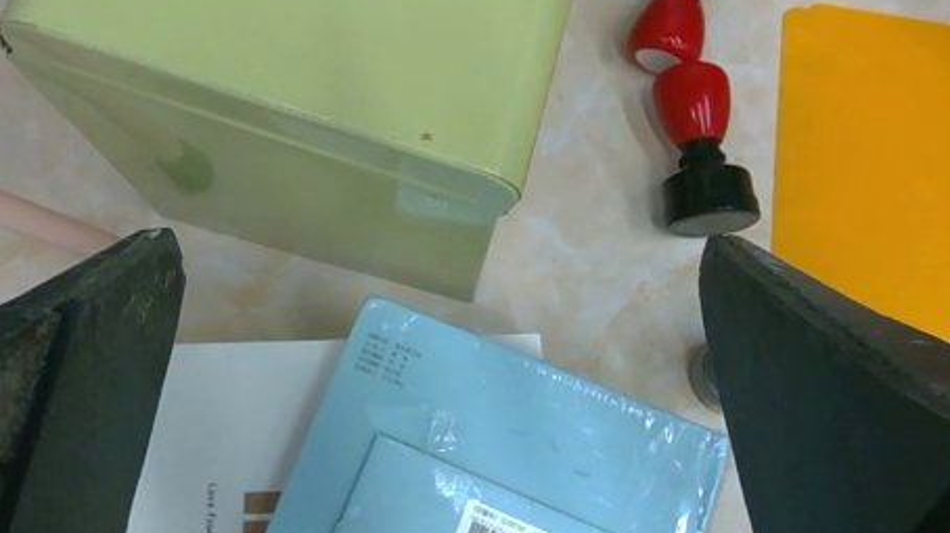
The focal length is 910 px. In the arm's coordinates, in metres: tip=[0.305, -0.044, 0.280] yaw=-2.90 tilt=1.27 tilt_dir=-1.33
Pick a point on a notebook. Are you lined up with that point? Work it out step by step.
Notebook: pixel (515, 498)
Spot straight below the gripper: (435, 409)
Offset right in the image ≈ 0.028 m
Offset up in the image ≈ -0.031 m
Image right, in the arm's axes = (cos(yaw), sin(yaw)) = (cos(-2.90), sin(-2.90)) = (-0.971, -0.239)
Image up, in the arm's axes = (-sin(yaw), cos(yaw)) = (0.239, -0.971)
Move = offset right · image right + offset up · image up = 0.028 · (-0.971, -0.239) + (-0.031) · (0.239, -0.971) = (-0.035, 0.023) m
Goal = tip + move = (0.305, -0.044) + (-0.035, 0.023) = (0.270, -0.021) m
Distance to move = √((-0.035)² + 0.023²) = 0.042 m
Lined up (within 0.02 m)? 0.042 ≥ 0.02, so no
